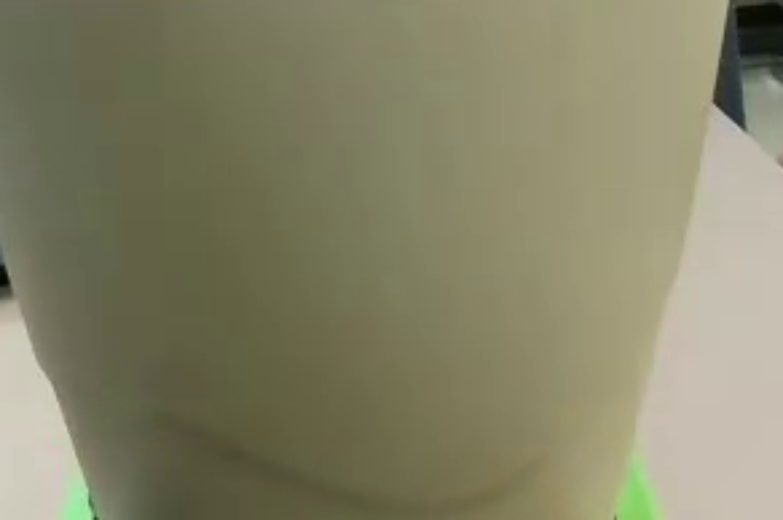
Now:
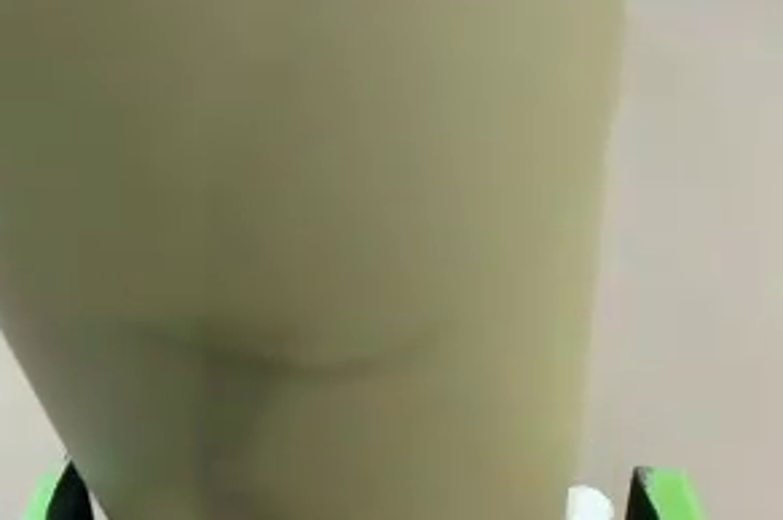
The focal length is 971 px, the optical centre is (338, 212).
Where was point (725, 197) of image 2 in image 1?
[671, 338]
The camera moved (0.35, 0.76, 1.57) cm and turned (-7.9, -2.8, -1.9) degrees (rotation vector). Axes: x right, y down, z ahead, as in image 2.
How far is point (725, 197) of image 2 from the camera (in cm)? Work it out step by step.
Same point in image 1: (671, 338)
Lens distortion: too large to triangulate
Depth by eye ≈ 27.0 cm
